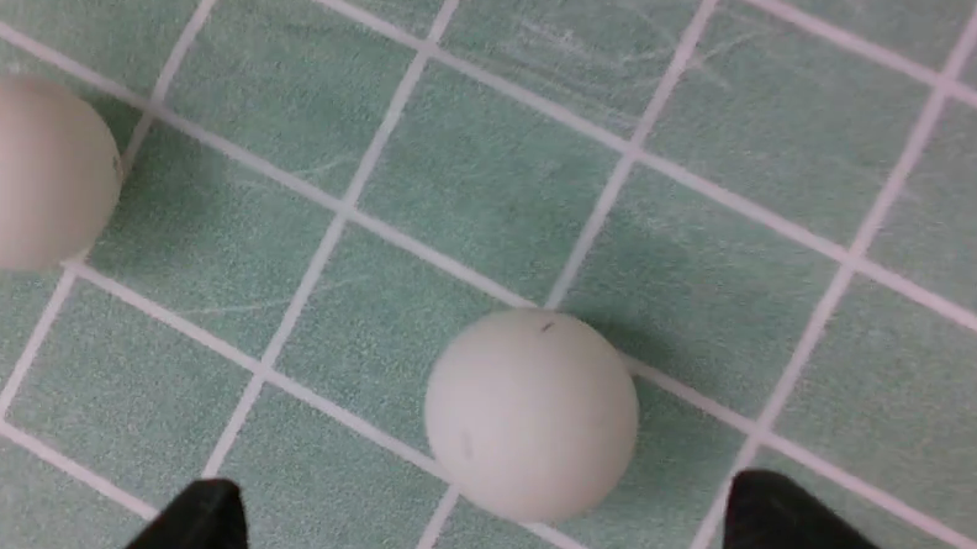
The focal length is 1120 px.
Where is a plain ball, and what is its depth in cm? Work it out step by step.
Pixel: (532, 415)
Edges: (531, 307), (531, 523)
Apparent span = 523 - 307 = 216 px
Physical span ~ 4.0 cm
Depth = focal length * physical span / apparent span = 1120 * 4.0 / 216 = 20.7 cm
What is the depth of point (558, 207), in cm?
23.3
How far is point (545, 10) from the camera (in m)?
0.236
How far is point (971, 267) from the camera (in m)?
0.221
